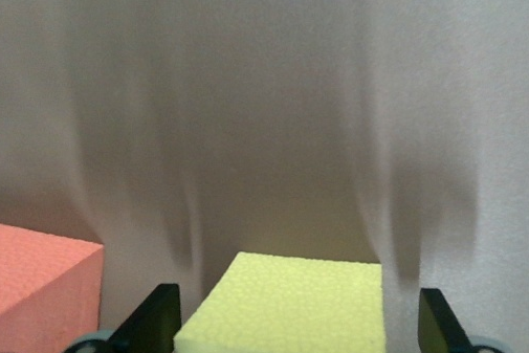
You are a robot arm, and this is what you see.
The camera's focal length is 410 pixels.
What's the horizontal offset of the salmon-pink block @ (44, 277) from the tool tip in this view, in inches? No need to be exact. 4 inches left
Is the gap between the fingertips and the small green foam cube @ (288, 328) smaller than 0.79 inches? no
